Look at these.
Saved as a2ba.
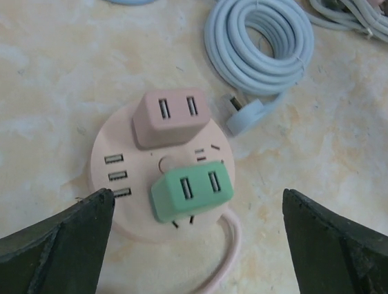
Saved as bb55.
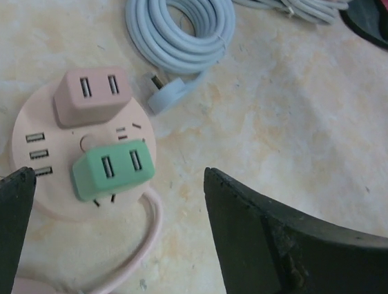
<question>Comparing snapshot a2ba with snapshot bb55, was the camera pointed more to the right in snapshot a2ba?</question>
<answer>no</answer>
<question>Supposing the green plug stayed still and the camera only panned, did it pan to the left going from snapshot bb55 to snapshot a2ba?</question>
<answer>yes</answer>
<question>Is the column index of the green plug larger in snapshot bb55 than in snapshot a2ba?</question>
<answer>no</answer>
